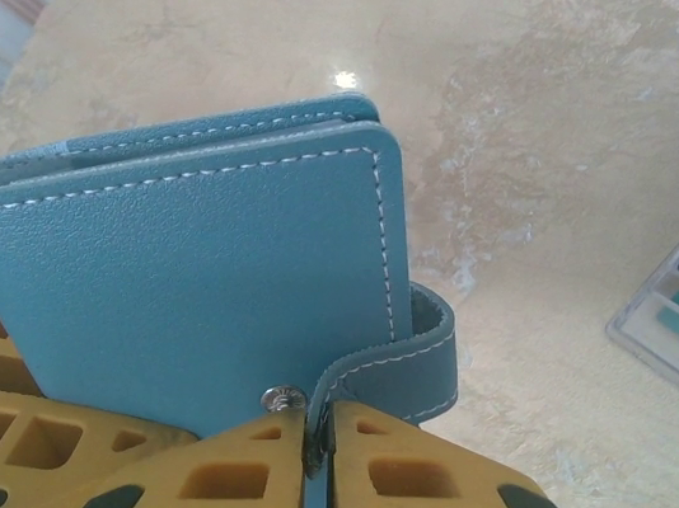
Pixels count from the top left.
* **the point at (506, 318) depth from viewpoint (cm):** 28
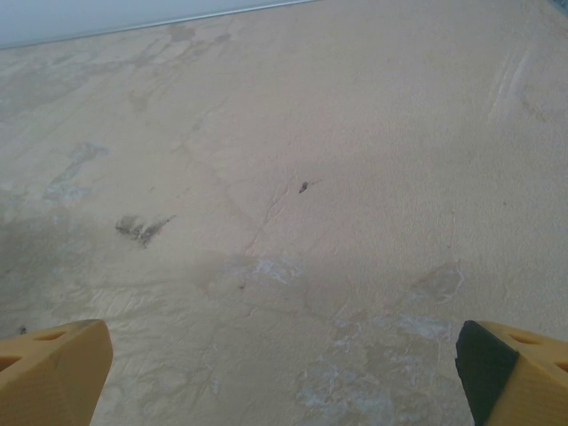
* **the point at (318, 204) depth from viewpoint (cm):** 20
